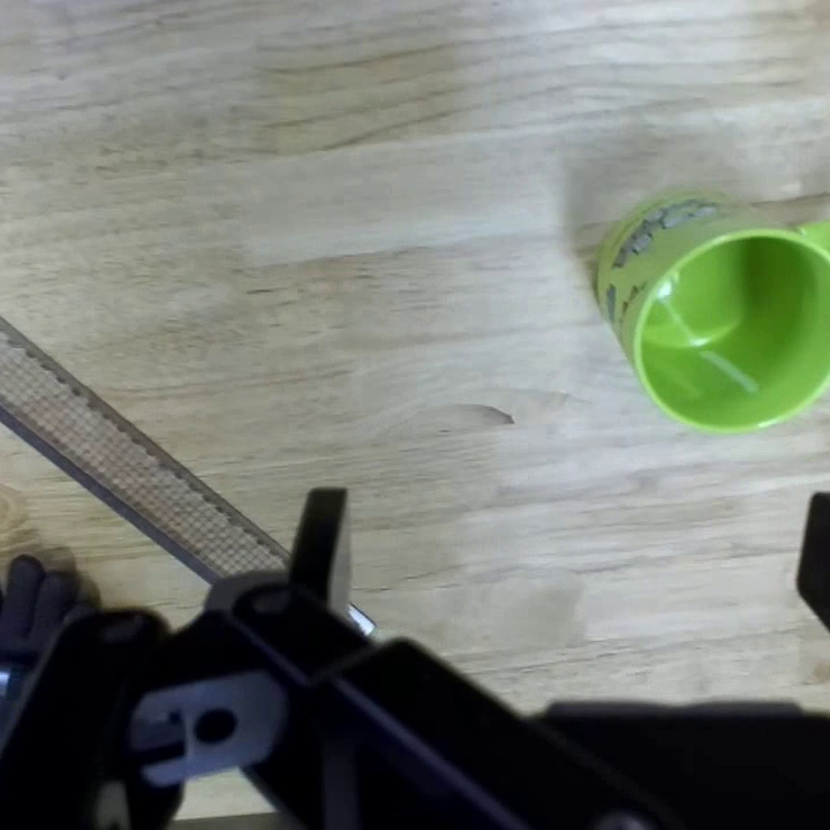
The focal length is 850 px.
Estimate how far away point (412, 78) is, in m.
0.382
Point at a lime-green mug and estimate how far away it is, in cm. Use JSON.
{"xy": [732, 289], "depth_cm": 40.9}
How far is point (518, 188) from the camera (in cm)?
40.1
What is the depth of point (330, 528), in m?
0.138
